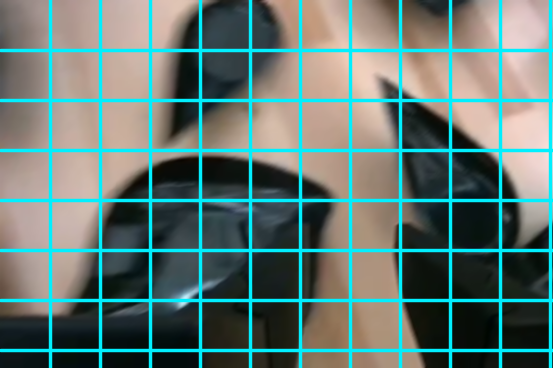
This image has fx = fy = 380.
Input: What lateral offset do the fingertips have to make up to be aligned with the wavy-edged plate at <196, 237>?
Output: The left-right offset of the wavy-edged plate at <196, 237> with respect to the end effector is 2.2 inches to the left.
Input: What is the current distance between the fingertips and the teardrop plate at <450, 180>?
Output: Straight-line range from the fingertips to the teardrop plate at <450, 180>: 3.0 inches.
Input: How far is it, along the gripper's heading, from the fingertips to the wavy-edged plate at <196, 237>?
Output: The approach depth from the fingertips to the wavy-edged plate at <196, 237> is about 1.1 inches.
